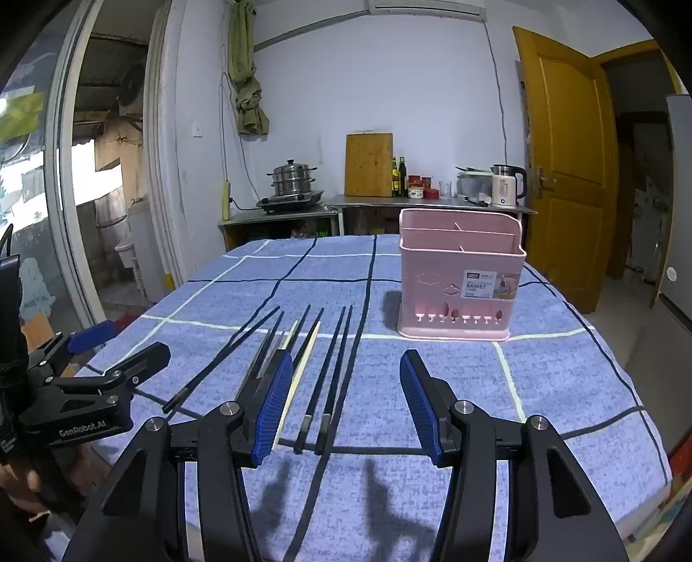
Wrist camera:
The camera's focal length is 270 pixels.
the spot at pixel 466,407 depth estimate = 7.2 centimetres
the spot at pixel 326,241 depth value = 70.6 centimetres
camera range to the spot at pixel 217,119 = 126.3 centimetres
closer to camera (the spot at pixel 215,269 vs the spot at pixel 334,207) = The spot at pixel 215,269
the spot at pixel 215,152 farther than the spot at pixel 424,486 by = 116.2 centimetres
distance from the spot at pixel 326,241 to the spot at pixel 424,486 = 63.2 centimetres
